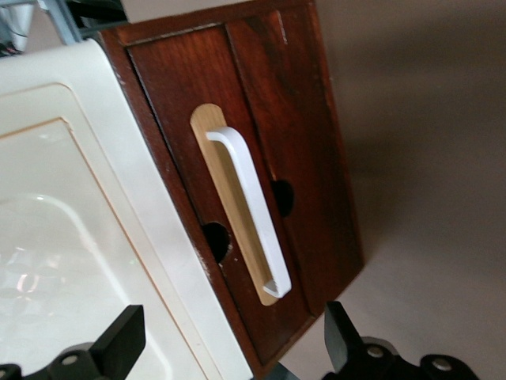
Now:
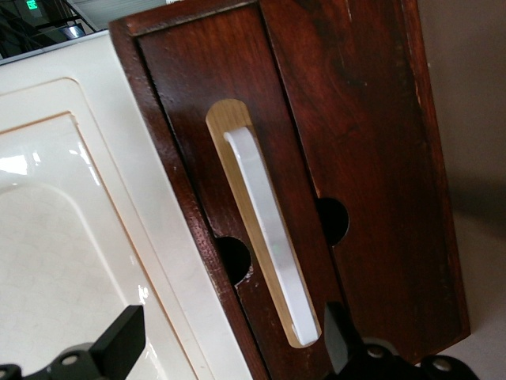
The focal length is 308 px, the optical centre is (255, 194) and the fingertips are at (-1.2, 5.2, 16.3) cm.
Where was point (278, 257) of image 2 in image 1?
[264, 229]
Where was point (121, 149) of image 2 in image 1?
[117, 153]
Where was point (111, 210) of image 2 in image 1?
[109, 215]
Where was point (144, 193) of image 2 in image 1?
[141, 194]
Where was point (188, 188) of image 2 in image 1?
[179, 183]
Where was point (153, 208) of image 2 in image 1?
[149, 207]
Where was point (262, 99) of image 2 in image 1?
[231, 104]
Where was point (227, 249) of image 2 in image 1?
[210, 234]
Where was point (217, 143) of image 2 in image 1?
[200, 142]
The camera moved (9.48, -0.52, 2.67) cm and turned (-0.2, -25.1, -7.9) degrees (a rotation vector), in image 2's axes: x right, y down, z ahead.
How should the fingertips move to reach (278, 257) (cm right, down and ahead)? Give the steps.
Match in image 1: (264, 229)
Lens distortion: small
Corrected for the turn = (264, 229) rotated by (0.2, 25.1, 7.9) degrees = (404, 243)
Parallax in x = 404 - 278 = 126 px
Pixels from centre = 404 - 255 = 149 px
Depth = (focal length · move right - pixels from centre · move ahead) / parallax = (308 · 9.48 - 149 · 2.67) / 126 = (2919.84 - 397.83) / 126 = 2522.01 / 126 = 20.0 cm
Right of the camera = (x - centre x) · depth / focal length = (278 - 255) · 20.0 / 308 = 1.5 cm
Down from the camera = (y - centre y) · depth / focal length = (257 - 194) · 20.0 / 308 = 4.1 cm
From the fingertips = (right, down, depth) - fingertips = (1.5, 4.1, 20.0) - (-1.2, 5.2, 16.3) = (2.7, -1.1, 3.7) cm
Is that point where the fingertips would close? no
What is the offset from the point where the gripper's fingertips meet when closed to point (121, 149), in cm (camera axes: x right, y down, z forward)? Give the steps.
Match in image 1: (117, 153)
Lens distortion: small
Corrected for the turn = (117, 153) rotated by (0.2, 25.1, 7.9) degrees = (266, 147)
Parallax in x = 266 - 121 = 145 px
Pixels from centre = 266 - 255 = 11 px
Depth = (focal length · move right - pixels from centre · move ahead) / parallax = (308 · 9.48 - 11 · 2.67) / 145 = (2919.84 - 29.37) / 145 = 2890.47 / 145 = 19.9 cm
Right of the camera = (x - centre x) · depth / focal length = (121 - 255) · 19.9 / 308 = -8.7 cm
Down from the camera = (y - centre y) · depth / focal length = (149 - 194) · 19.9 / 308 = -2.9 cm
From the fingertips = (right, down, depth) - fingertips = (-8.7, -2.9, 19.9) - (-1.2, 5.2, 16.3) = (-7.5, -8.1, 3.6) cm
Is that point where the fingertips would close? no
